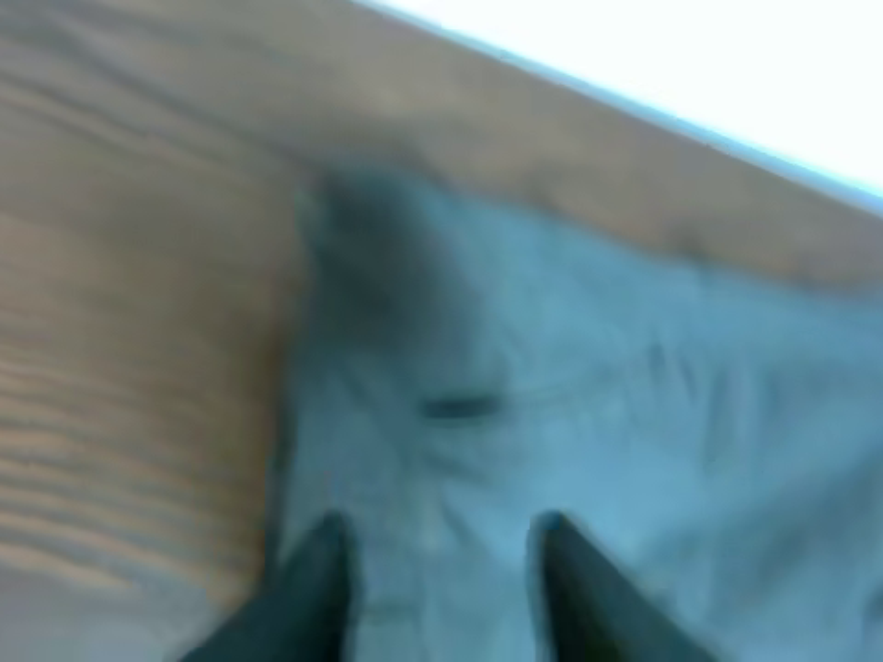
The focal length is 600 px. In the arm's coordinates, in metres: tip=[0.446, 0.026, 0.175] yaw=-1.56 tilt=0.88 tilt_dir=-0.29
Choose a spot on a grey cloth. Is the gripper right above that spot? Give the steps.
Grey cloth: pixel (769, 431)
Spot straight below the gripper: (299, 554)
Error right in the picture ≈ 0.279 m
Error up in the picture ≈ 0.075 m
Picture right, in the arm's axes = (cos(yaw), sin(yaw)) = (cos(-1.56), sin(-1.56)) = (0.011, -1.000)
Picture up, in the arm's axes = (-sin(yaw), cos(yaw)) = (1.000, 0.011)
Move = error right × picture right + error up × picture up = 0.279 × (0.011, -1.000) + 0.075 × (1.000, 0.011) = (0.078, -0.278) m
Goal = tip + move = (0.446, 0.026) + (0.078, -0.278) = (0.524, -0.252) m
Length of the move = √(0.078² + (-0.278)²) = 0.289 m
Lined up (within 0.02 m)? 0.289 ≥ 0.02, so no
